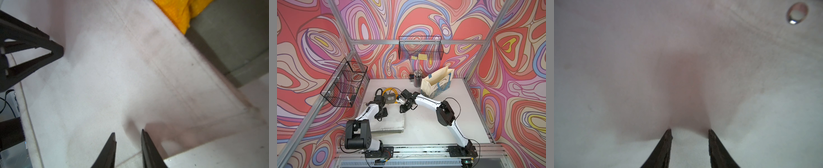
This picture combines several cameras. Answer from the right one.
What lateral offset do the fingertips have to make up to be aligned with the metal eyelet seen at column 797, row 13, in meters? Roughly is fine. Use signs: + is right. 0.07
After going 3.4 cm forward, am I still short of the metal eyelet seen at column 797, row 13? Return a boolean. false
